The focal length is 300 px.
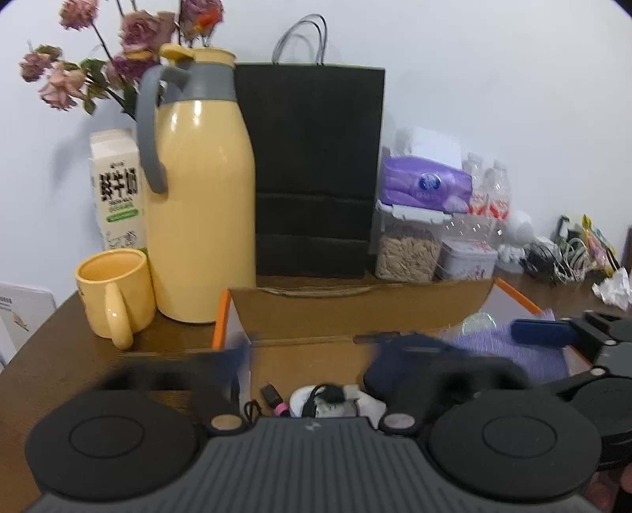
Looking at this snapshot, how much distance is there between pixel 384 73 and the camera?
34.0 cm

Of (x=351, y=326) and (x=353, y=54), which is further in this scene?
(x=353, y=54)

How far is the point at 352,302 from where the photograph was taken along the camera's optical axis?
30.0 centimetres

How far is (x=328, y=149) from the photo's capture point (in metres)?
0.40

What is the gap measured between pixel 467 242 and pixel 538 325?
1.156 feet

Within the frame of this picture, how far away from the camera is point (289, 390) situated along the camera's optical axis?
0.25 m

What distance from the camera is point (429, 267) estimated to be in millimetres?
448

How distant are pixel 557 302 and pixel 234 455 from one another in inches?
23.96

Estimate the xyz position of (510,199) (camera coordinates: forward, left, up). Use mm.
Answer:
(497, -402, 131)

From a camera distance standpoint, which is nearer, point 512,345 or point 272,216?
point 512,345

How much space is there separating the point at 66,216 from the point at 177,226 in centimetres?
50.2

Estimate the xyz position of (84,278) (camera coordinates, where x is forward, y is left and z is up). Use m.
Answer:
(0.274, 0.275, -0.017)

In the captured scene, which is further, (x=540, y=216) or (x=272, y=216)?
(x=540, y=216)

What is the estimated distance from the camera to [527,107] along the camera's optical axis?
460mm

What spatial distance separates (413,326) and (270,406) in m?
0.20

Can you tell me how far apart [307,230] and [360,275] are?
4.41 inches

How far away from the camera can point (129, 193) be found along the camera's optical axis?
1.165 feet

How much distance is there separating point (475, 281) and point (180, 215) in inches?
13.54

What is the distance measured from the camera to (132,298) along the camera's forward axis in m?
0.28

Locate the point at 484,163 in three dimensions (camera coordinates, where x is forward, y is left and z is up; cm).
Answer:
(51.4, -35.4, 21.0)

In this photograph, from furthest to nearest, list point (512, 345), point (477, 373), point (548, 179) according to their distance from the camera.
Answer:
point (548, 179), point (512, 345), point (477, 373)

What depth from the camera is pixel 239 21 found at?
15.25 inches

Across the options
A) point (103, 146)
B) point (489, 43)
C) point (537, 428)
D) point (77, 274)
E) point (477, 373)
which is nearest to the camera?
point (537, 428)
